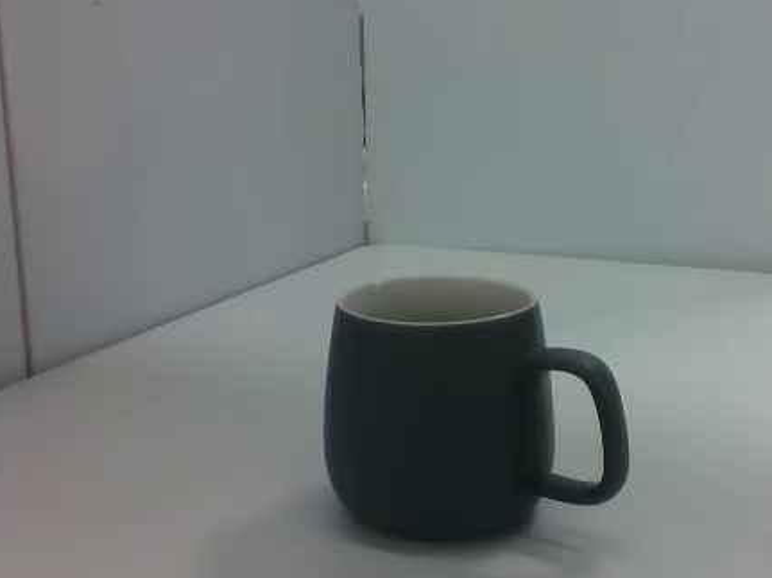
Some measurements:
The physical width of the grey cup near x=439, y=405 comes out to 11.0 cm.
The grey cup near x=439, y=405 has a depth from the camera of 38.2 cm.
